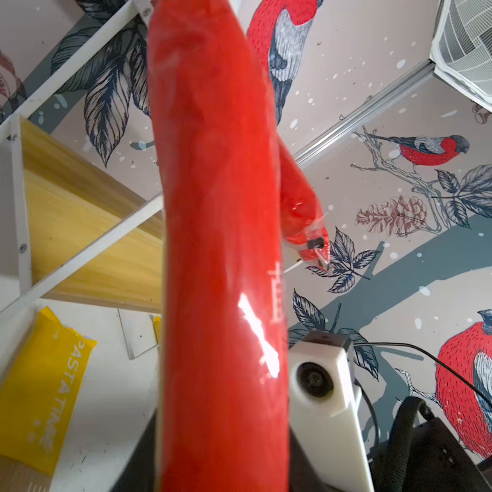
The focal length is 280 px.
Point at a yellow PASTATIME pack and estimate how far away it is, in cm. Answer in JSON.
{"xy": [22, 431], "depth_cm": 27.1}
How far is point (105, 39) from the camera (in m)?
0.272
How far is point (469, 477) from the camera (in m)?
0.177
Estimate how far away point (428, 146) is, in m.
0.772
